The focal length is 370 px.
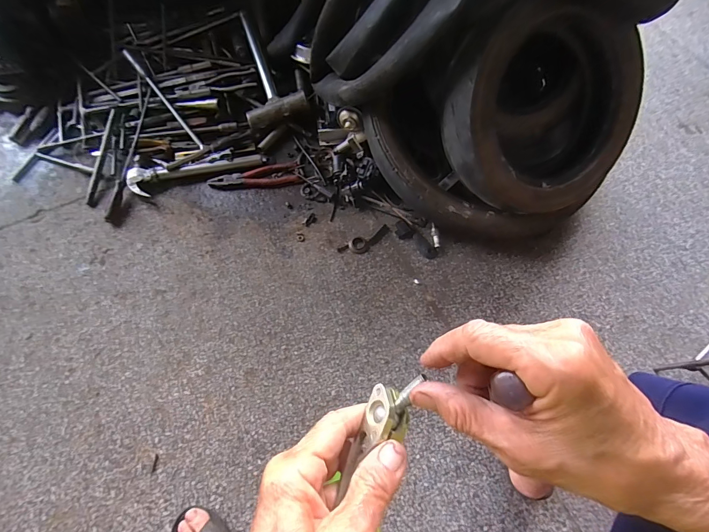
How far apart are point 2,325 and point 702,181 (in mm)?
1559

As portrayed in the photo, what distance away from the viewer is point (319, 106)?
0.907 m

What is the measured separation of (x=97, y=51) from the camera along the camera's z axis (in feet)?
3.038

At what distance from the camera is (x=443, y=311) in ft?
2.386

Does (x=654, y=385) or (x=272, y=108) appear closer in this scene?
(x=654, y=385)

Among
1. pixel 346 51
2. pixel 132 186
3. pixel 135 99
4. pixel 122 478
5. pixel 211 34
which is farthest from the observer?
pixel 211 34

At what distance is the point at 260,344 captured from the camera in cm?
68.7

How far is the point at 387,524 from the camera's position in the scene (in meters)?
0.580

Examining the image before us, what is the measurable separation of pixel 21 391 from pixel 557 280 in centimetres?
101.4

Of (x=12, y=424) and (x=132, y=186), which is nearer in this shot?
(x=12, y=424)

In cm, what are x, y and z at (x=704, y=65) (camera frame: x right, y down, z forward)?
(106.0, -60.7, 113.0)

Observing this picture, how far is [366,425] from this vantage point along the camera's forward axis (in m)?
0.225

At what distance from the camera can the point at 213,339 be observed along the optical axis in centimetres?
68.8

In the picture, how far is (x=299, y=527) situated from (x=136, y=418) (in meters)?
0.592

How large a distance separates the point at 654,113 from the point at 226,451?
1.299 meters

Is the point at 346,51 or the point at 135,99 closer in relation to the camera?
the point at 346,51

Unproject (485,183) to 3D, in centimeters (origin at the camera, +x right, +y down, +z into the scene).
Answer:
(22.7, -14.2, 64.5)

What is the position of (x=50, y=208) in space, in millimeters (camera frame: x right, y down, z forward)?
(-654, -124, 802)

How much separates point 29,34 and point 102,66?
14.4cm

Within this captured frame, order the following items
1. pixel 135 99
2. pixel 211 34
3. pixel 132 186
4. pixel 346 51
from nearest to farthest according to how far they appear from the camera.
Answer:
1. pixel 346 51
2. pixel 132 186
3. pixel 135 99
4. pixel 211 34

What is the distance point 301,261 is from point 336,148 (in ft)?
0.965

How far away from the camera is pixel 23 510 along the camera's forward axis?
1.863 feet

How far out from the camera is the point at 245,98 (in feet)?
3.046
